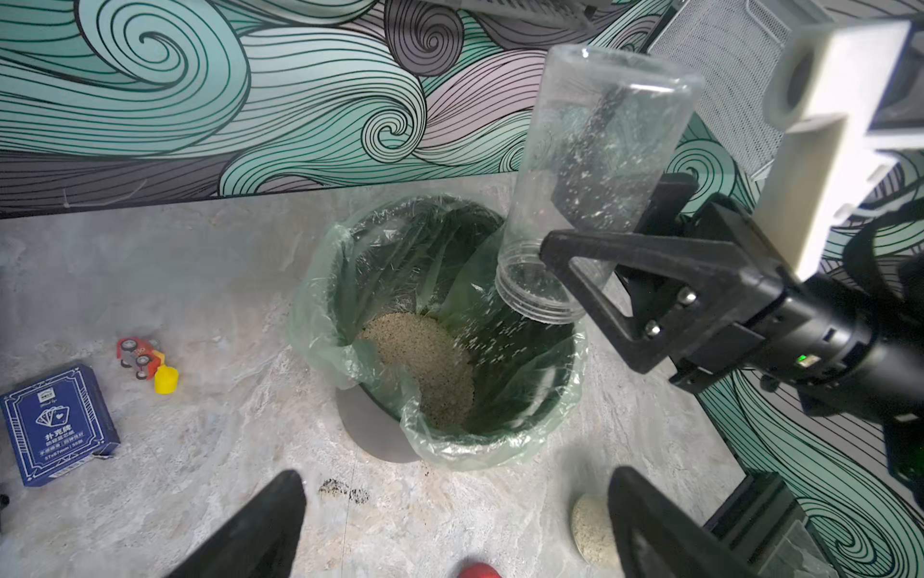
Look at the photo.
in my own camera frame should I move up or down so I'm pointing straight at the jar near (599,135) Up.
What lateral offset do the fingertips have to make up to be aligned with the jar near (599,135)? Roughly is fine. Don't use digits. Fifty-nine millimetres right.
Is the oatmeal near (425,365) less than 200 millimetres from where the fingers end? No.
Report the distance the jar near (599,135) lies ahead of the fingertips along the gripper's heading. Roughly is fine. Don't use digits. Eighty-four millimetres.
